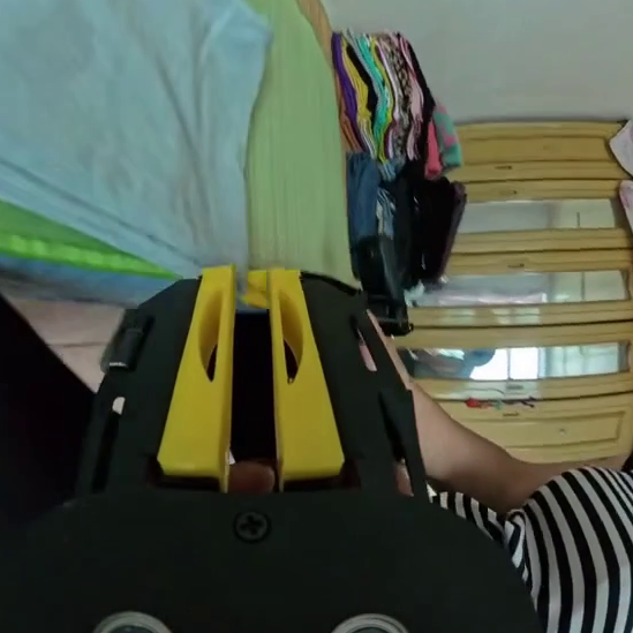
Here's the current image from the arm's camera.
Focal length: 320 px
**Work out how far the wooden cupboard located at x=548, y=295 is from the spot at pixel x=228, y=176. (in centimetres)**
roughly 190 cm

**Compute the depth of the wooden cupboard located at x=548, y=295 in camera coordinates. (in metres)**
roughly 1.60 m

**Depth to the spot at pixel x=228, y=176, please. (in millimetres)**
roughly 326 mm

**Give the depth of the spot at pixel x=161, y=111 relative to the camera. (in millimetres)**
roughly 222 mm

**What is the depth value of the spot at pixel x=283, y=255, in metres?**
roughly 0.47 m

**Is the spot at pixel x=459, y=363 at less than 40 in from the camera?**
no

